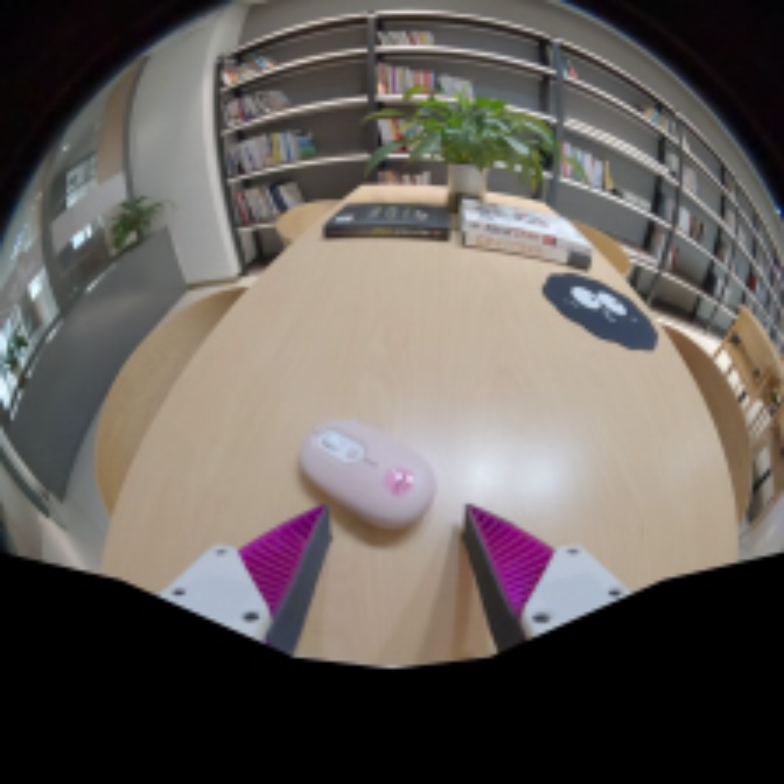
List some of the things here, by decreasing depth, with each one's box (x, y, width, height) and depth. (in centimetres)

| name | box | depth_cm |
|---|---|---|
| white book | [276, 182, 28, 24] | 175.6 |
| wooden chair | [276, 200, 64, 45] | 79.1 |
| wooden chair | [574, 220, 60, 56] | 73.0 |
| black book | [322, 203, 130, 39] | 54.3 |
| white book | [462, 200, 130, 70] | 46.7 |
| black mouse pad | [542, 273, 116, 77] | 37.9 |
| pink computer mouse | [301, 420, 137, 108] | 18.9 |

